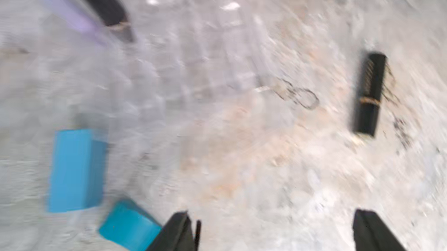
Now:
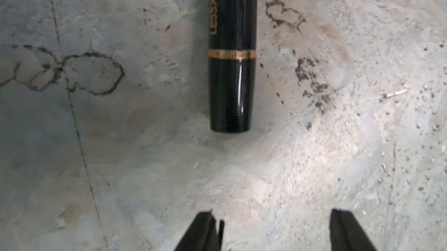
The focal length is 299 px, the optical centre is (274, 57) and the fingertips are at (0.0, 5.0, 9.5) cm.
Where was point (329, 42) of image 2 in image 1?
[411, 115]
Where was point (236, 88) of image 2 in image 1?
[373, 116]
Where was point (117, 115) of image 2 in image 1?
[311, 119]
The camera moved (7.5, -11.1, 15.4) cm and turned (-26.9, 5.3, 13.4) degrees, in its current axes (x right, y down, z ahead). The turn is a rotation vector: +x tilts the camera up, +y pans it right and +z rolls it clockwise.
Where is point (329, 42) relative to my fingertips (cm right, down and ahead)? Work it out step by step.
In image 1: (411, 115)
Lens distortion: small, but non-square pixels can throw off triangulation
Depth by eye: about 14.3 cm
Right of the camera = (x - centre x) * depth / focal length = (329 - 274) * 14.3 / 299 = 2.6 cm
Down from the camera = (y - centre y) * depth / focal length = (42 - 57) * 14.3 / 299 = -0.7 cm
From the fingertips = (right, down, depth) - fingertips = (2.6, -0.7, 14.3) - (0.0, 5.0, 9.5) = (2.6, -5.7, 4.8) cm
Between the fingers? no
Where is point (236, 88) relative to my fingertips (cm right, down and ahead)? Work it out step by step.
In image 1: (373, 116)
Lens distortion: small
With the camera's turn undone = (373, 116) rotated by (26.9, -5.3, -13.4) degrees = (340, -48)
Parallax in y = -48 - 88 = -136 px
Pixels from centre = -48 - 57 = -105 px
Depth = (focal length * move down - pixels from centre * move ahead) / parallax = (299 * (-11.1) - (-105) * 15.4) / (-136) = (-3318.9 - (-1617)) / (-136) = -1701.9 / (-136) = 12.5 cm
Right of the camera = (x - centre x) * depth / focal length = (236 - 274) * 12.5 / 299 = -1.6 cm
Down from the camera = (y - centre y) * depth / focal length = (88 - 57) * 12.5 / 299 = 1.3 cm
From the fingertips = (right, down, depth) - fingertips = (-1.6, 1.3, 12.5) - (0.0, 5.0, 9.5) = (-1.6, -3.7, 3.0) cm
Between the fingers? no
